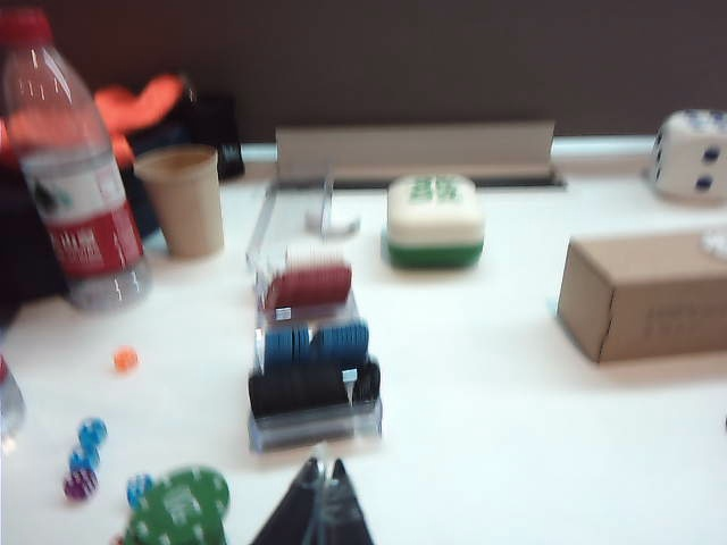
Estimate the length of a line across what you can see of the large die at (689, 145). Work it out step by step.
Physical size: about 10.0 cm
Endpoints: (689, 110), (689, 196)
Apparent size = 196 - 110 = 86 px
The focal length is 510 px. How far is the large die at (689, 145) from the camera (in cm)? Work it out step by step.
Depth = focal length * physical size / apparent size = 510 * 10.0 / 86 = 59.3 cm
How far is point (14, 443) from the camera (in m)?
0.31
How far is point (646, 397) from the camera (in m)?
0.32
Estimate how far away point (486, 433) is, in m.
0.30
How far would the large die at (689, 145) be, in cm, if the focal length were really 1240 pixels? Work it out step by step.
Depth = focal length * physical size / apparent size = 1240 * 10.0 / 86 = 144.2 cm
